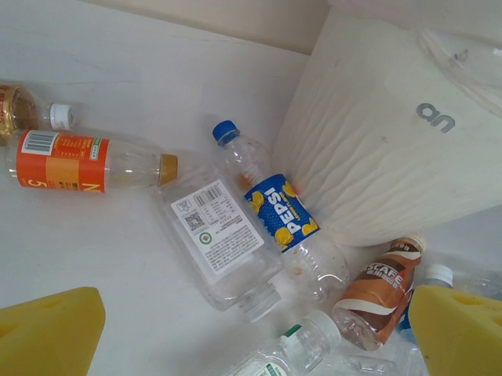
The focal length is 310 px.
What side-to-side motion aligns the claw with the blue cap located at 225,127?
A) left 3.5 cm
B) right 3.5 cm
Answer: A) left 3.5 cm
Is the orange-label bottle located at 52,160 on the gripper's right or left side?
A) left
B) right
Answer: A) left
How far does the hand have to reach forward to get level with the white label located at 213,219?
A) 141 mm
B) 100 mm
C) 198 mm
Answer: C) 198 mm
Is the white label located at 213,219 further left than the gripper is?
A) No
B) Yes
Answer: B) Yes
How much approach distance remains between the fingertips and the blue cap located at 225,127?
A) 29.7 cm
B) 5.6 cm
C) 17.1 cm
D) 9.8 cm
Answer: A) 29.7 cm
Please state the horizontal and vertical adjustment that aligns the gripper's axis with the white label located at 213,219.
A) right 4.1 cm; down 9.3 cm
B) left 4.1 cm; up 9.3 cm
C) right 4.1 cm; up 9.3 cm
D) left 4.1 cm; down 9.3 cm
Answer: D) left 4.1 cm; down 9.3 cm
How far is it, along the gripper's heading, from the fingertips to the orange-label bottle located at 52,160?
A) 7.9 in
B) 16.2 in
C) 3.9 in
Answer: A) 7.9 in
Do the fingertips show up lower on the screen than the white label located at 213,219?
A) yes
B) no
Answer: A) yes
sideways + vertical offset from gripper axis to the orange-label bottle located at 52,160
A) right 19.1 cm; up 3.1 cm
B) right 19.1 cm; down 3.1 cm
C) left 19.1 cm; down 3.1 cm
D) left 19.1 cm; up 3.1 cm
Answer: C) left 19.1 cm; down 3.1 cm
